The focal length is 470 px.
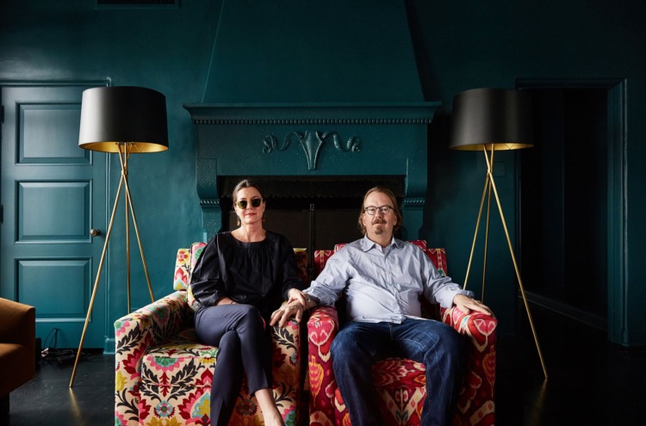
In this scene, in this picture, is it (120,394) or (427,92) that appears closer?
(120,394)

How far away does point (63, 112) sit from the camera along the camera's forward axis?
11.7 ft

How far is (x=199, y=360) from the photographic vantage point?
6.58ft

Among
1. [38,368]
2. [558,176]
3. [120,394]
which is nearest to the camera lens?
[120,394]

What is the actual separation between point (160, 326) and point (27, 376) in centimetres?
72

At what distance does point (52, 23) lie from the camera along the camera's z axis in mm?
3529

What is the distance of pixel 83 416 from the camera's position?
7.69 feet

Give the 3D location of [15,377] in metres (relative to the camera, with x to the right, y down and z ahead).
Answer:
(-1.42, 0.76, 2.17)

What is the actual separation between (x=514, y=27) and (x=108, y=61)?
3103 mm

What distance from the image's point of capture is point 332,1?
11.4 ft

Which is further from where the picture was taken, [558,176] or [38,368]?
[558,176]

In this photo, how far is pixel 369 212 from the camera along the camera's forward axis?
8.02 ft

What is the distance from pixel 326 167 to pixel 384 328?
1.55m

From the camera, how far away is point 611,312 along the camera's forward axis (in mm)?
3684

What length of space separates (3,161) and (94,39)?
1153 millimetres

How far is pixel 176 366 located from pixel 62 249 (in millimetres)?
2086

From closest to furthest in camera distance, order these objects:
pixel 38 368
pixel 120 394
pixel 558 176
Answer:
1. pixel 120 394
2. pixel 38 368
3. pixel 558 176

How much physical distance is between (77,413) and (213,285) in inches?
38.4

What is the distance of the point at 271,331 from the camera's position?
2.07 m

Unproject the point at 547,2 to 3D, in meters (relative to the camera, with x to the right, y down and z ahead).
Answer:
(1.72, -1.62, 3.60)

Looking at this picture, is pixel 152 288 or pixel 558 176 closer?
pixel 152 288

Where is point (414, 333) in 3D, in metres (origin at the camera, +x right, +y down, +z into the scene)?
(0.41, 0.53, 2.08)

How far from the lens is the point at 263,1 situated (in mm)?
3449
